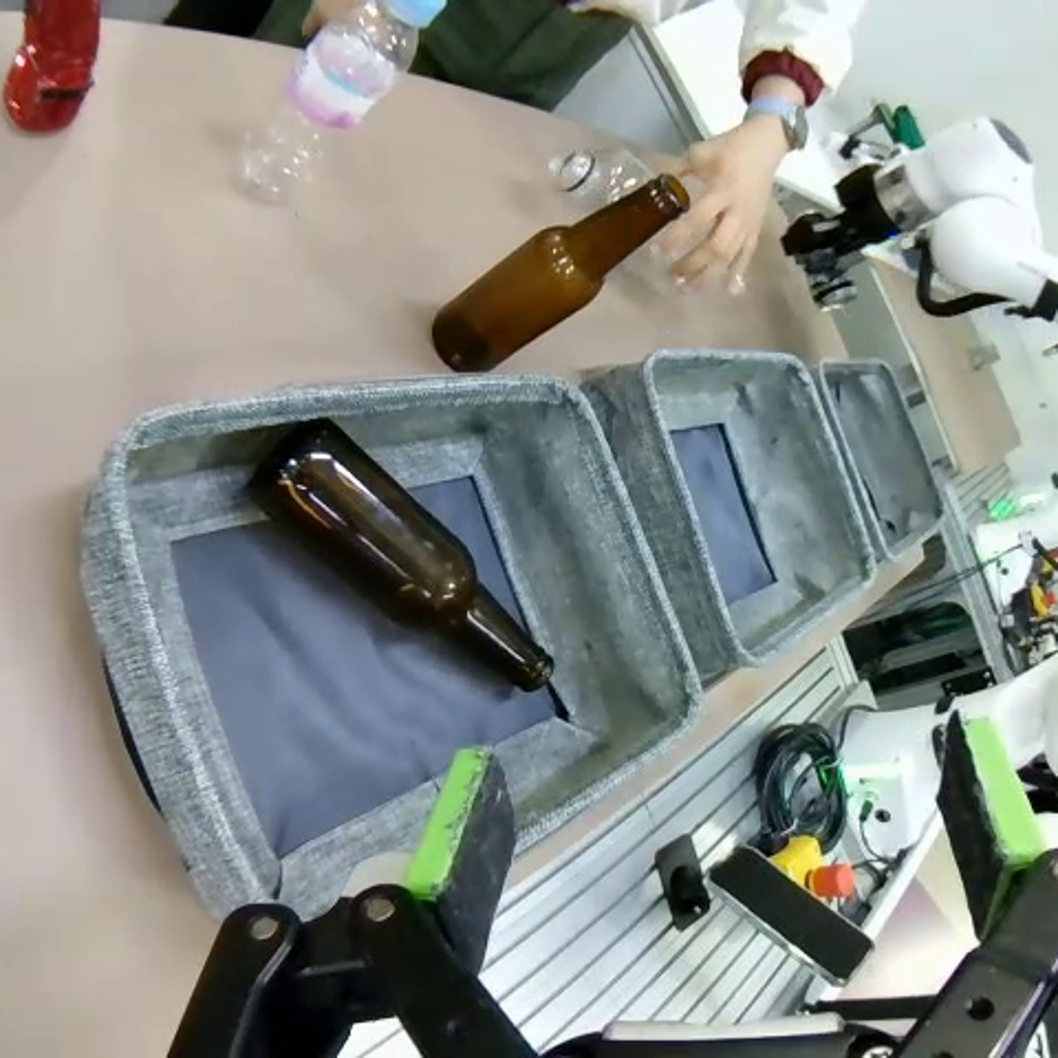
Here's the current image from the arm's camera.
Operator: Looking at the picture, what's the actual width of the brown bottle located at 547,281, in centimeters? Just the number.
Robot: 5.2
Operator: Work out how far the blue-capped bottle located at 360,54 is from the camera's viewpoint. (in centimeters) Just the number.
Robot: 36.0
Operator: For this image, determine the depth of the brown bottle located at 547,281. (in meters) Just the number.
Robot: 0.449
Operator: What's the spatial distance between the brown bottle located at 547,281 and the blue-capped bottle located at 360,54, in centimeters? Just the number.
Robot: 17.1
